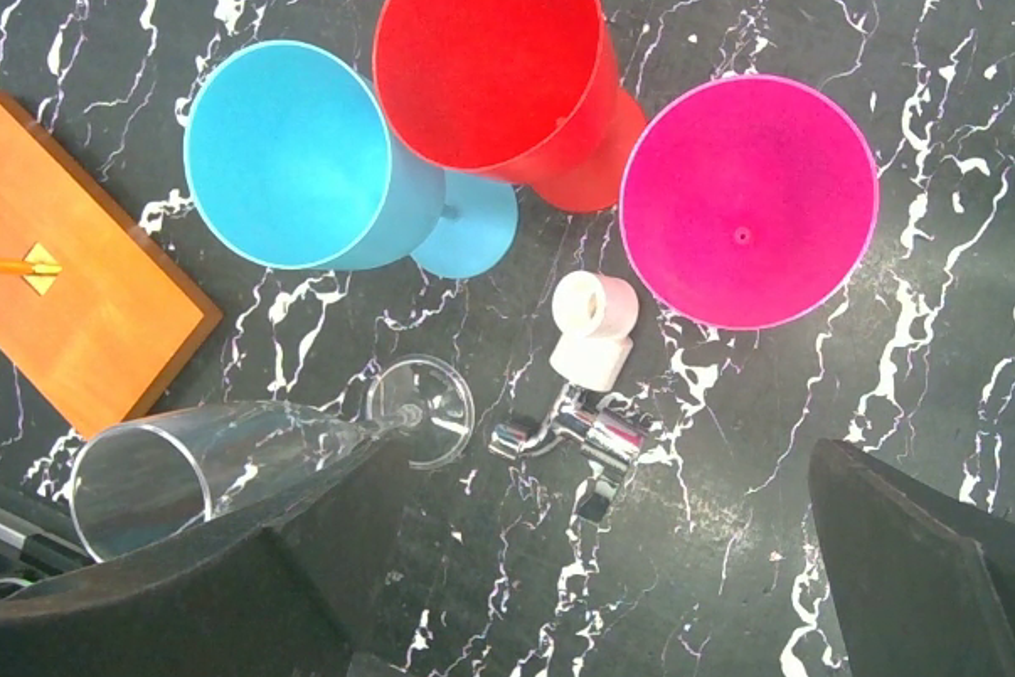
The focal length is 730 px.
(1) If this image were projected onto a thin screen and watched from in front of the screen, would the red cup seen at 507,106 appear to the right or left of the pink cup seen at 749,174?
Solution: left
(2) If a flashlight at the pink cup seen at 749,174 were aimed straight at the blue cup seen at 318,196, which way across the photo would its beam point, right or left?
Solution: left
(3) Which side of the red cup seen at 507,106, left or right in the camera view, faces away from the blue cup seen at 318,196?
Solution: right
